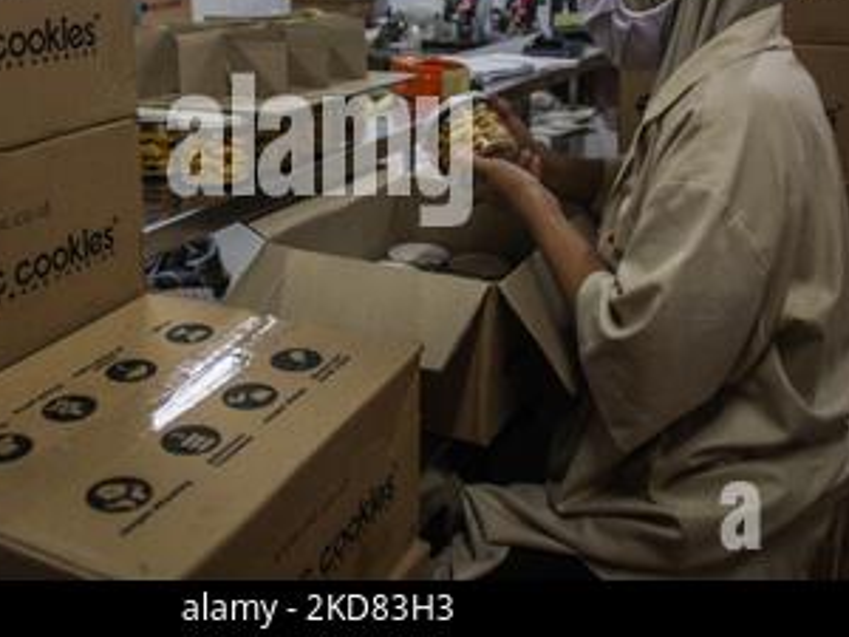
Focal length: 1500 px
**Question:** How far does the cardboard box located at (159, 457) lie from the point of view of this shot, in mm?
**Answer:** Approximately 1115 millimetres

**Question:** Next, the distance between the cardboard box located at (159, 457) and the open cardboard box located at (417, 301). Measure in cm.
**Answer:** Approximately 39.3 centimetres

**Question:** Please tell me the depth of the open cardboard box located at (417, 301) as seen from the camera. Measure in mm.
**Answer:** Approximately 1433 millimetres

